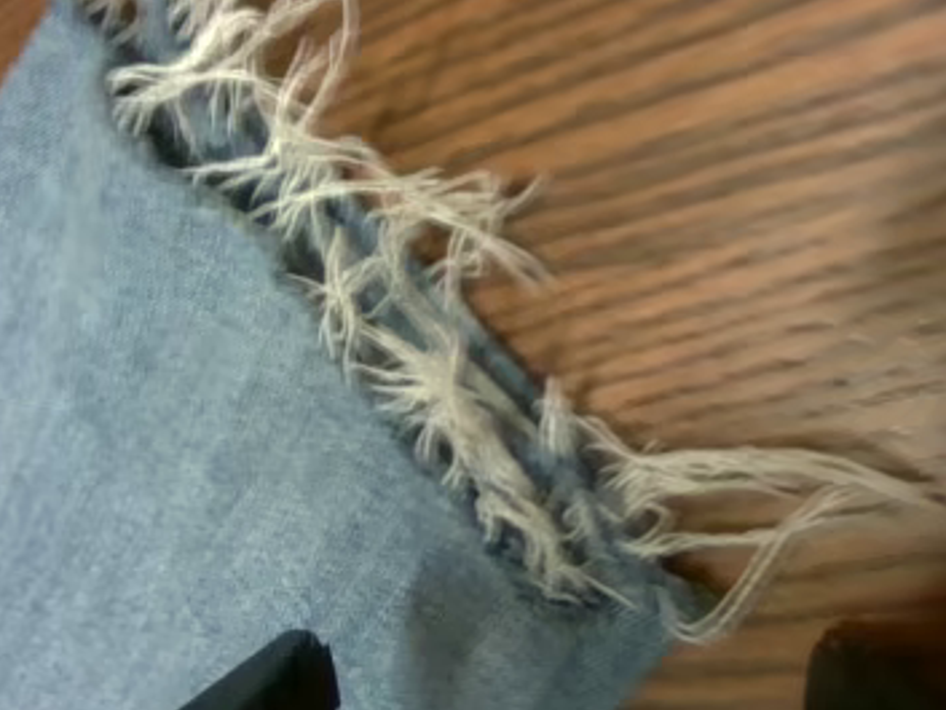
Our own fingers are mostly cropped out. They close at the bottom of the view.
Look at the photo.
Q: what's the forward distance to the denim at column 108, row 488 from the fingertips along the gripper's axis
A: Approximately 5.4cm.
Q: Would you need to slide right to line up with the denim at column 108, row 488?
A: No.
